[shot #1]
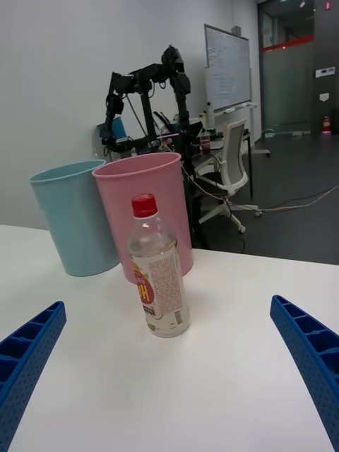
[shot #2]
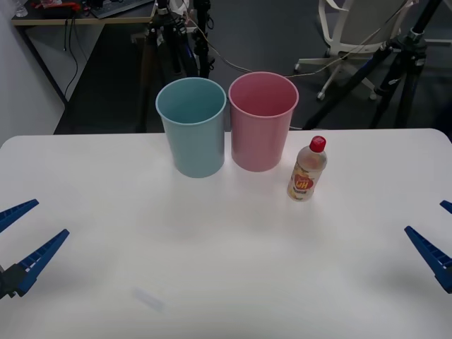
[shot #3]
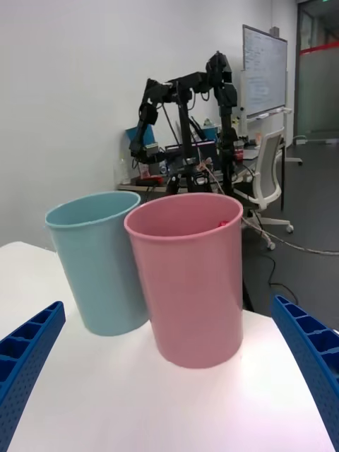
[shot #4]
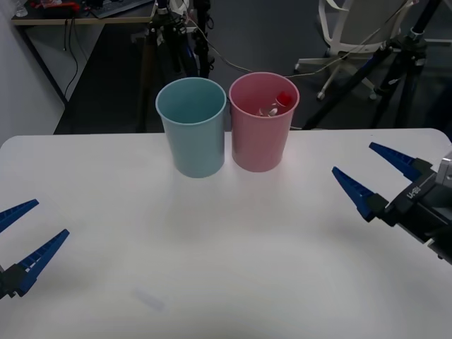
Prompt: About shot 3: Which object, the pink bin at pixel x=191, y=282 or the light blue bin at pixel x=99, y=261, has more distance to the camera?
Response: The light blue bin

